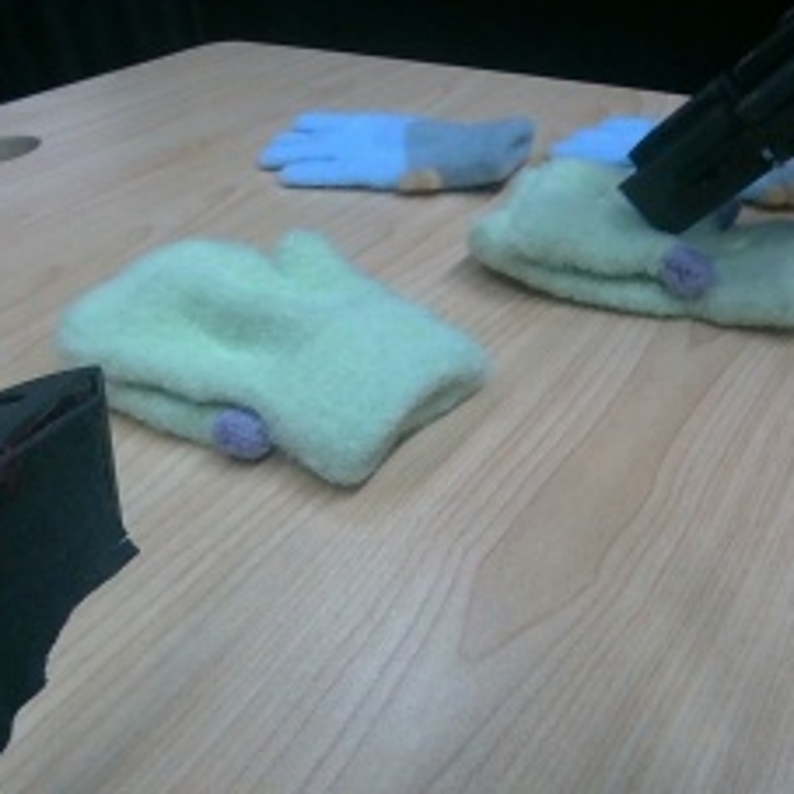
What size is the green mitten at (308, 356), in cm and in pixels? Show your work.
True size ≈ 10.8 cm
Edge pixels: (106, 283), (451, 408)
Size in the image = sqrt((451 - 106)^2 + (408 - 283)^2) = 367 px
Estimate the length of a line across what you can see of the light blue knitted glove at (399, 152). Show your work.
True size ≈ 12.8 cm
Edge pixels: (267, 147), (526, 157)
Size in the image = sqrt((526 - 267)^2 + (157 - 147)^2) = 259 px
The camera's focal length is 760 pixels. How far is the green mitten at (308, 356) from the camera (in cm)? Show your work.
Distance = focal length * true size / size in the image = 760 * 10.8 / 367 = 22.4 cm
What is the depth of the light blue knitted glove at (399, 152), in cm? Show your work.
Distance = focal length * true size / size in the image = 760 * 12.8 / 259 = 37.6 cm
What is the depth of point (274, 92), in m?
0.481
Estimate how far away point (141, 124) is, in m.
0.443
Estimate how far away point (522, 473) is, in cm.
18.8
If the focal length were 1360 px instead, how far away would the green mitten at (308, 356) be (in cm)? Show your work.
Distance = focal length * true size / size in the image = 1360 * 10.8 / 367 = 40.0 cm
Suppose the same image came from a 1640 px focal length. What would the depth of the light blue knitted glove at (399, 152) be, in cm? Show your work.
Distance = focal length * true size / size in the image = 1640 * 12.8 / 259 = 81.1 cm
